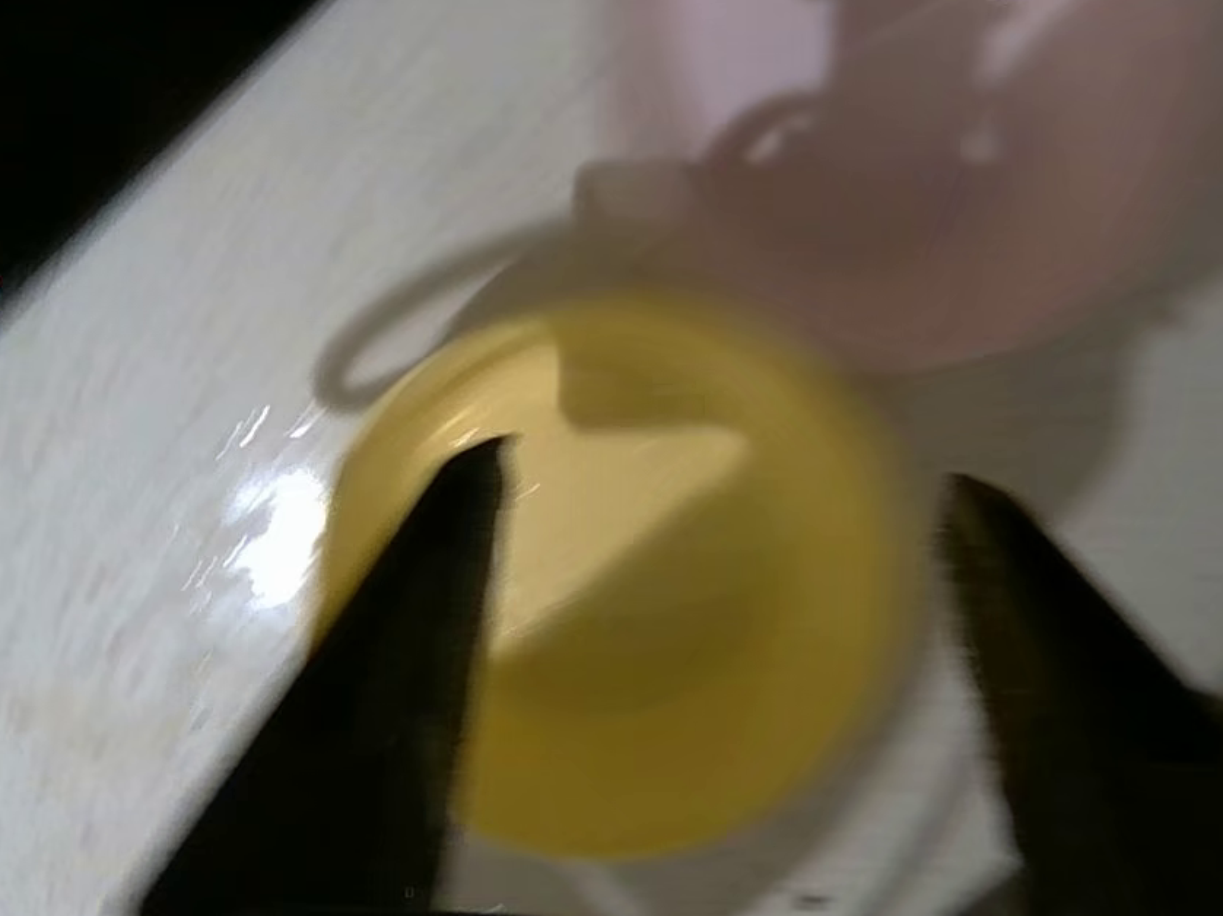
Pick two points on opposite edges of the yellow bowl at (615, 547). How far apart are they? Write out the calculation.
Real size ~ 12.2 cm
Opposite edges: (467, 336), (788, 791)
Apparent size = sqrt((788 - 467)**2 + (791 - 336)**2) = 557 px
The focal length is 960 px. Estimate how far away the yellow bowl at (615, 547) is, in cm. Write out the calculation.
Distance = focal length * real size / apparent size = 960 * 12.2 / 557 = 21.0 cm
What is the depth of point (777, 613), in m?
0.224
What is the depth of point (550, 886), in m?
0.261
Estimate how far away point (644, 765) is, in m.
0.223
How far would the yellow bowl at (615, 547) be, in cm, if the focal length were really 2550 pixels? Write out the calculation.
Distance = focal length * real size / apparent size = 2550 * 12.2 / 557 = 55.9 cm
